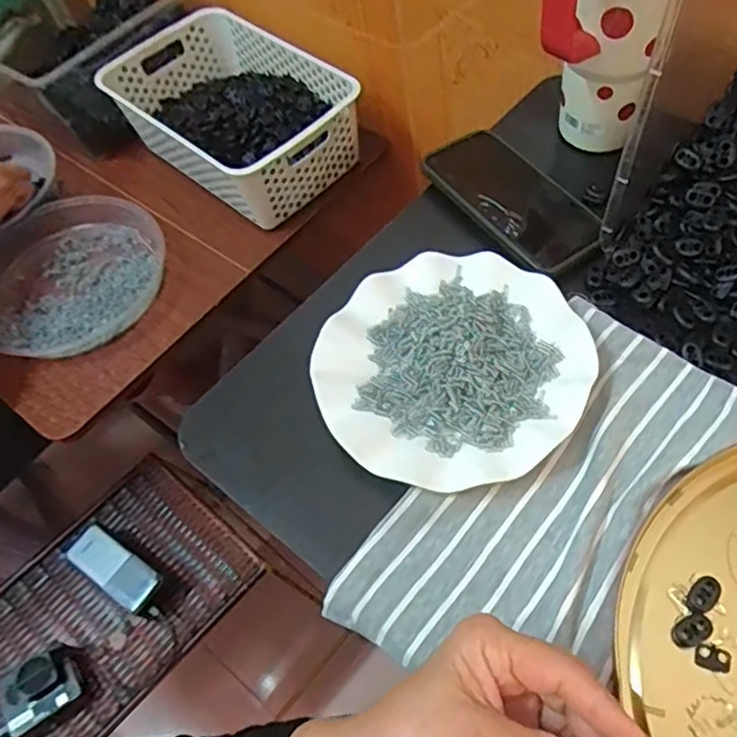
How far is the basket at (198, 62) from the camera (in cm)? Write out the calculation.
Edge pixels: (144, 40), (340, 178)
True size ≈ 31.9 cm
Apparent size = √((340 - 144)² + (178 - 40)²) = 240 px
Focal length ≈ 640 px
Distance = focal length · true size / apparent size = 640 · 31.9 / 240 = 85.1 cm
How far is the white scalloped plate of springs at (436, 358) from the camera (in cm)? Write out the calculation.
Edge pixels: (309, 372), (598, 372)
True size ≈ 20.3 cm
Apparent size = 598 - 309 = 289 px
Distance = focal length · true size / apparent size = 640 · 20.3 / 289 = 45.0 cm
